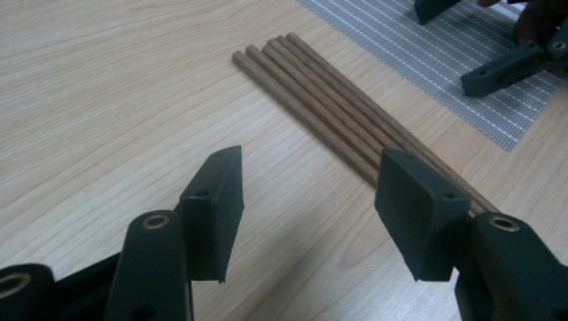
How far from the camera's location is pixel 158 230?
65mm

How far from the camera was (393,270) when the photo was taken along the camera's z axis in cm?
13.3

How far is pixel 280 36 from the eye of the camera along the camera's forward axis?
0.668 feet

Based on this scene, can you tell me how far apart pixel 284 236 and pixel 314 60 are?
121 mm

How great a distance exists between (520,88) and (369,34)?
0.12 meters

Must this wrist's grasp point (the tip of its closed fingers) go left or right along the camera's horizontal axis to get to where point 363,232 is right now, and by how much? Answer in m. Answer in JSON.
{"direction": "right", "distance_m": 0.029}

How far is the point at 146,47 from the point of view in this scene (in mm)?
192

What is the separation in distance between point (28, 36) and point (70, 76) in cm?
4.9

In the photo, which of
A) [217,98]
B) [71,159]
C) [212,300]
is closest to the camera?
[212,300]

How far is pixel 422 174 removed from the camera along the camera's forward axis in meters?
0.08

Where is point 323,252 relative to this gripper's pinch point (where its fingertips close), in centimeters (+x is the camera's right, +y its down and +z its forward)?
(0.8, 3.6, 2.2)

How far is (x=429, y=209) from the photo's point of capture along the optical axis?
73 millimetres

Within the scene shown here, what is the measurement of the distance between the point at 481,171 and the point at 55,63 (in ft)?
0.87

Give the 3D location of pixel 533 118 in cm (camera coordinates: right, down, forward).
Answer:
(17.0, -2.8, 19.5)

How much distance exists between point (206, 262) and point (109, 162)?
0.338ft

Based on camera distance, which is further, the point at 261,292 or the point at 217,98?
the point at 217,98

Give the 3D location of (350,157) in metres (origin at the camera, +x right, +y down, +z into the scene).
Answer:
(0.037, -0.002, 0.159)

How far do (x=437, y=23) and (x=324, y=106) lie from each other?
151mm

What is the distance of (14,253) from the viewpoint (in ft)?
0.40

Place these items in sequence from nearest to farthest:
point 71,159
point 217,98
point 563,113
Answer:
point 71,159 < point 217,98 < point 563,113

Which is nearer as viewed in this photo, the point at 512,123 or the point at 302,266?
the point at 302,266

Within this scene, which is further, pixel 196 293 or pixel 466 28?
pixel 466 28

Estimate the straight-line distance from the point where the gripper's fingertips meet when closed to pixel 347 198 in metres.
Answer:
0.05

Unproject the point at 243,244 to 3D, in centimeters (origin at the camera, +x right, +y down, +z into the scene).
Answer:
(-1.8, 3.8, 13.3)

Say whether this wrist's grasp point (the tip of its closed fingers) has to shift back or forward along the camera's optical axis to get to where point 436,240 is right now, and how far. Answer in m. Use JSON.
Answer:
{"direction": "back", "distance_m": 0.039}

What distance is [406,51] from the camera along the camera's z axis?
218mm

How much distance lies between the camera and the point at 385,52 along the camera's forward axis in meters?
0.21
